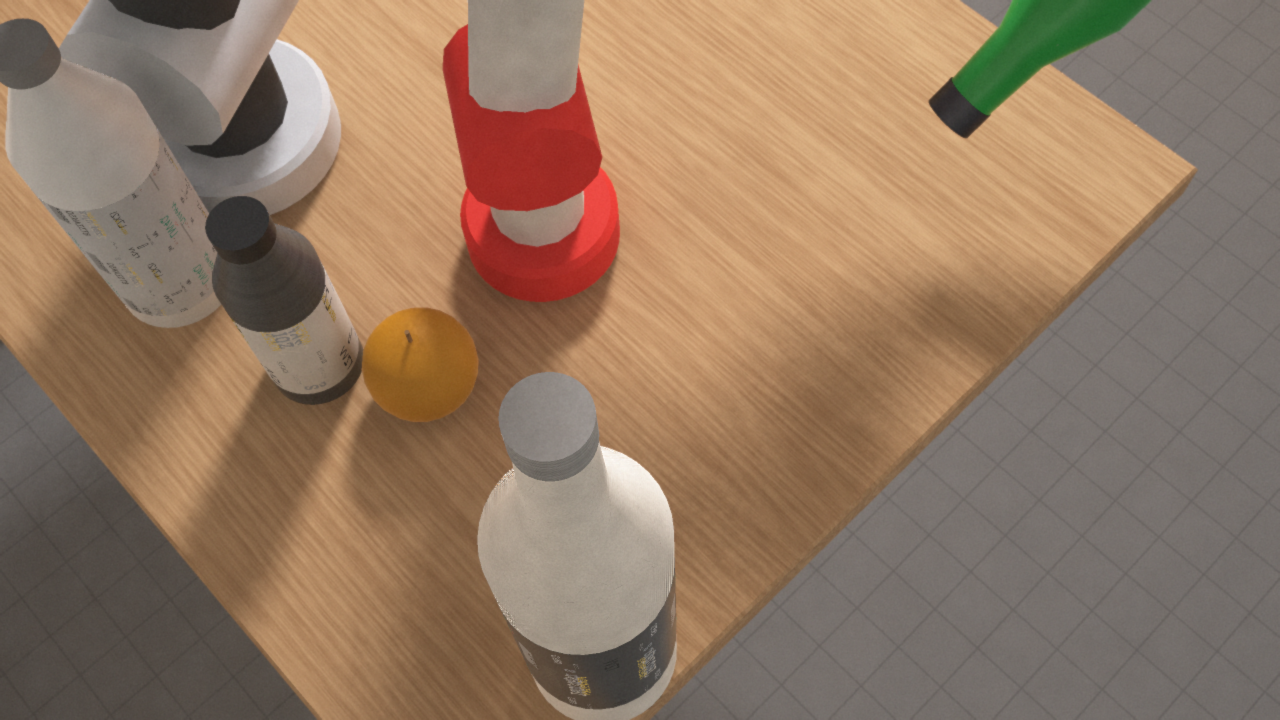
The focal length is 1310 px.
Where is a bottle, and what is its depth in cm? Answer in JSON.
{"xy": [580, 556], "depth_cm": 46.2}
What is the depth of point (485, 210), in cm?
75.0
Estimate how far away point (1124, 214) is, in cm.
77.6
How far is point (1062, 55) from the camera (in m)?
0.682
